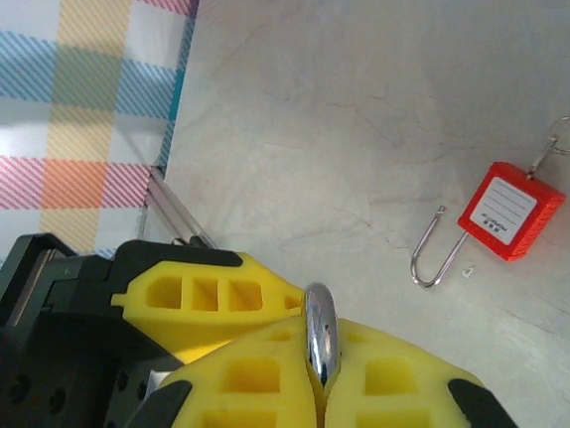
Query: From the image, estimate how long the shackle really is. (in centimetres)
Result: 2.2 cm
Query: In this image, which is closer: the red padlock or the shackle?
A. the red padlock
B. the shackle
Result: B.
